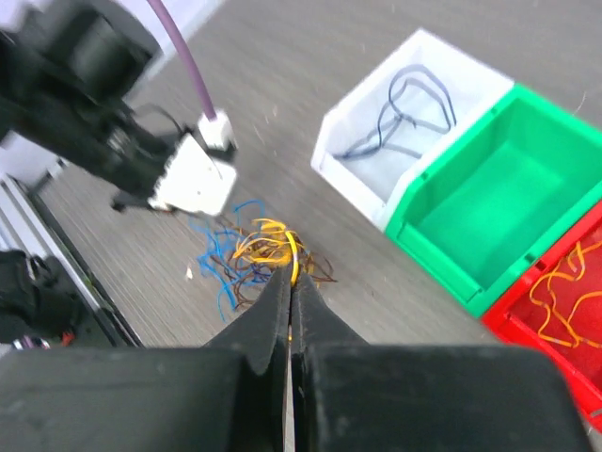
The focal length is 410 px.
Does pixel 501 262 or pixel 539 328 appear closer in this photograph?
pixel 539 328

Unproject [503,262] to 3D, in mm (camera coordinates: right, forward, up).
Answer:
(199, 399, -36)

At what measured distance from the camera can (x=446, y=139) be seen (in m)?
0.382

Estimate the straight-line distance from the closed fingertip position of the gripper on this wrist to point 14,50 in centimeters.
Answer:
26.3

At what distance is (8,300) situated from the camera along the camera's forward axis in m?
0.420

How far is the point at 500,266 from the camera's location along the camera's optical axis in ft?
1.308

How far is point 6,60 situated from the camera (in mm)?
271

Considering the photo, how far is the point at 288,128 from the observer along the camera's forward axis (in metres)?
0.542

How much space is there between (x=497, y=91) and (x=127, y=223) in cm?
48.4

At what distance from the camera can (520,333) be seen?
33.7 cm

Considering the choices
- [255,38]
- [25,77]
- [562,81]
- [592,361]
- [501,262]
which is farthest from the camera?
[255,38]

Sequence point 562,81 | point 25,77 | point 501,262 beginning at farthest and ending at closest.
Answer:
1. point 562,81
2. point 501,262
3. point 25,77

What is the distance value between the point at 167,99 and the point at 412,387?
2.205ft

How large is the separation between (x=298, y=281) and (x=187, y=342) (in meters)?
0.388

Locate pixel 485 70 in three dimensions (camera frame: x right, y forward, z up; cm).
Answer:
(17.9, 39.5, 15.1)

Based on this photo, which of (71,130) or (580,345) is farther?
(580,345)

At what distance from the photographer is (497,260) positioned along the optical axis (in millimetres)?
402

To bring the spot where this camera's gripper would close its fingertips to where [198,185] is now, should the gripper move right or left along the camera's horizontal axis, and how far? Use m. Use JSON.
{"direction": "left", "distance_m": 0.071}

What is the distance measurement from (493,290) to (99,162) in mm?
340

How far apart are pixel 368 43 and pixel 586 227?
36.5 centimetres

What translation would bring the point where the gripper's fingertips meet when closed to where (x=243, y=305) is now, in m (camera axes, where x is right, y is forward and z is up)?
(-0.063, 0.321, -0.072)

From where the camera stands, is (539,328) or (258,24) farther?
(258,24)

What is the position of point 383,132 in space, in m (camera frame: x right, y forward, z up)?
(0.099, 0.491, 0.112)

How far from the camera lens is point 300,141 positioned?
52.8 cm

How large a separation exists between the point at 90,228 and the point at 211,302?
9.50 inches

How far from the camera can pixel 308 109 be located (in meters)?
0.543

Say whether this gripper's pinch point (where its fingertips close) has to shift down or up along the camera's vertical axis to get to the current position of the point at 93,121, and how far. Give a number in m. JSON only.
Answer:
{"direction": "up", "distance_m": 0.099}
